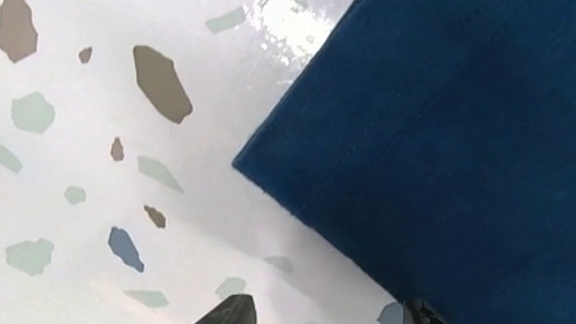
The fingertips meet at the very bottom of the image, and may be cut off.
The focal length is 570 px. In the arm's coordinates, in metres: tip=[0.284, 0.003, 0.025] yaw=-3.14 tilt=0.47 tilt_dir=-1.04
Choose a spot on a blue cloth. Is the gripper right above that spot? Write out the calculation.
Blue cloth: pixel (551, 128)
Where the gripper would land: (342, 277)
Error right in the image ≈ 0.050 m
Error up in the image ≈ 0.048 m
Image right, in the arm's axes = (cos(yaw), sin(yaw)) = (cos(-3.14), sin(-3.14)) = (-1.000, -0.002)
Image up, in the arm's axes = (-sin(yaw), cos(yaw)) = (0.002, -1.000)
Move = error right * image right + error up * image up = 0.050 * (-1.000, -0.002) + 0.048 * (0.002, -1.000) = (-0.050, -0.048) m
Goal = tip + move = (0.284, 0.003) + (-0.050, -0.048) = (0.234, -0.045) m
Length of the move = sqrt((-0.050)^2 + (-0.048)^2) = 0.069 m
Lined up (within 0.02 m)? 0.069 >= 0.02, so no
